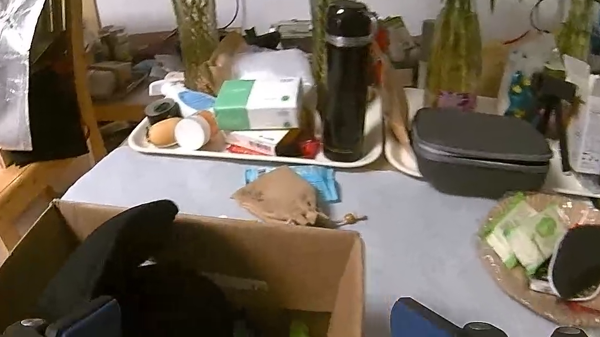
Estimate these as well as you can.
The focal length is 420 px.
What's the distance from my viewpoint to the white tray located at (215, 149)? Roughly 67 centimetres
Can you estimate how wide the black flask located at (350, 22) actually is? Roughly 6 centimetres
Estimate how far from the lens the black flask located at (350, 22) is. Roughly 49 centimetres
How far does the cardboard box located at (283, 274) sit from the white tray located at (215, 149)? Roughly 40 centimetres
